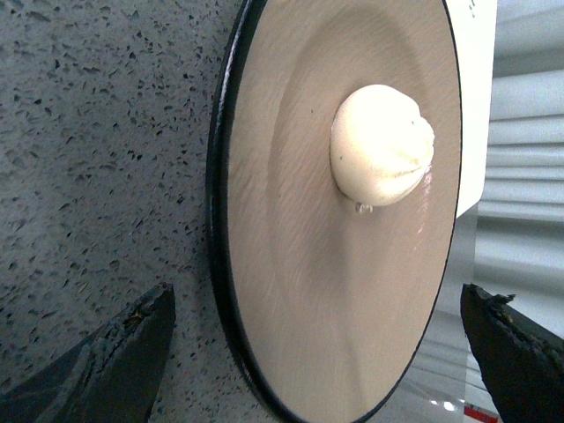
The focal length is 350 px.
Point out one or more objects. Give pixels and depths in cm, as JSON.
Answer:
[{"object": "plate", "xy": [300, 292], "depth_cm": 15.0}, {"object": "bun", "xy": [382, 145], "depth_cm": 14.6}]

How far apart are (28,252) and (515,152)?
1.987 feet

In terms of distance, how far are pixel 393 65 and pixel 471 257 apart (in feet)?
1.540

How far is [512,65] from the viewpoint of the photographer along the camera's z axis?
0.529 metres

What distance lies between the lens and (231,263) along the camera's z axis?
87mm

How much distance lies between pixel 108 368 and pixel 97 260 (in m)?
0.051

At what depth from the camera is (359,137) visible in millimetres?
147

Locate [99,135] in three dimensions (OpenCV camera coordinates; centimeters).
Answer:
(-5.6, -2.5, 10.6)

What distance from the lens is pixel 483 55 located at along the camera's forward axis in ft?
1.522

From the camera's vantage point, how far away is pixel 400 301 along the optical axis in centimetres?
21.6

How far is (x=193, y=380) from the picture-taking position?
14.2cm

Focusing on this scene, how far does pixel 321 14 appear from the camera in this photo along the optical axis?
11.9cm

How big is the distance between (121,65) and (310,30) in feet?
0.204

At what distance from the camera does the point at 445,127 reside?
22.9 cm

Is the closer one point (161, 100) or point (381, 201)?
point (161, 100)

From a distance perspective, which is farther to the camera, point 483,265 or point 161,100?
point 483,265

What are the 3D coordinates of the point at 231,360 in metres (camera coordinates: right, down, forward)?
(-0.023, 0.066, 0.158)

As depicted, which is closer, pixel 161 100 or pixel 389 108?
pixel 161 100
